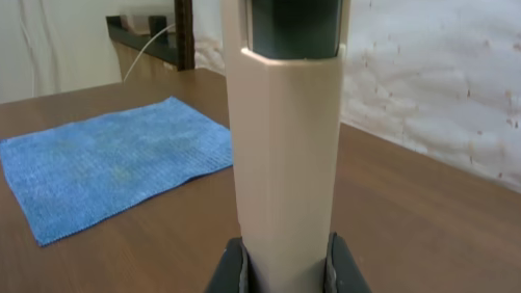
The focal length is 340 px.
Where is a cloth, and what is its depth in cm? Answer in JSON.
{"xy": [88, 166], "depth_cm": 47.9}
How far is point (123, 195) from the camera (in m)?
0.42
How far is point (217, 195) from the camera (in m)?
0.43
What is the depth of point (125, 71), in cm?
151.9
